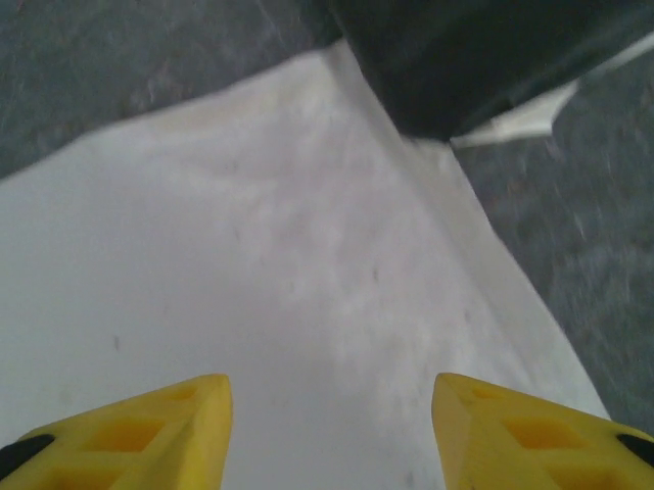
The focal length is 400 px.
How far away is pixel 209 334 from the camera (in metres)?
0.201

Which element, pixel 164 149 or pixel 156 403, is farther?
pixel 164 149

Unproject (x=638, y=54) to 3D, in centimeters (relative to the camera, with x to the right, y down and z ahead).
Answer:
(15.8, -9.6, 20.4)

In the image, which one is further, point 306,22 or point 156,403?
point 306,22

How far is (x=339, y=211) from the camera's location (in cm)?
20.4

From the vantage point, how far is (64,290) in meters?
0.204

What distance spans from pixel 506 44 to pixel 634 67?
9.8 cm

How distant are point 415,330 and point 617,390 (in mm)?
102

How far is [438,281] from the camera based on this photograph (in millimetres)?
200

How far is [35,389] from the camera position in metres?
0.201

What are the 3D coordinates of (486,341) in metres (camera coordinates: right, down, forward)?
(0.077, 0.049, 0.197)

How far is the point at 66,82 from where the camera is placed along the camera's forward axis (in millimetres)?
214

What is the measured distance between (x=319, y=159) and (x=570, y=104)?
13.4 cm

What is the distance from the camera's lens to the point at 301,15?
0.213 meters

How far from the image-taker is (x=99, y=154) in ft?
0.689

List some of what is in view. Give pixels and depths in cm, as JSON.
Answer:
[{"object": "folded dark grey t-shirt", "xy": [480, 52], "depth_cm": 16.1}]

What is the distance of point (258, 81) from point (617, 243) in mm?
202

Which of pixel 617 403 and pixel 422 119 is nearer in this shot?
pixel 422 119
